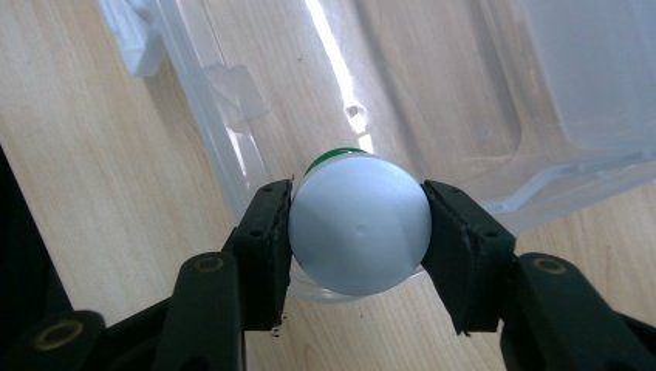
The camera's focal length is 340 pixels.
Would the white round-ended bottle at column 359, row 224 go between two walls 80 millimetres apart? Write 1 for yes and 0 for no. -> 1
